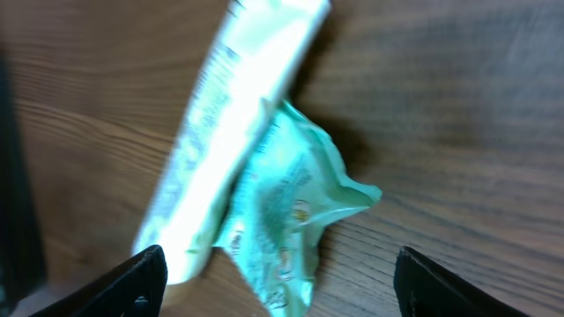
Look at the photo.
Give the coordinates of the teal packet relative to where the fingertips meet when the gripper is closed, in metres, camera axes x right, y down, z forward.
(0.008, -0.019, 0.032)
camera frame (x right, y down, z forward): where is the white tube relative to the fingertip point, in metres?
(-0.004, -0.090, 0.028)
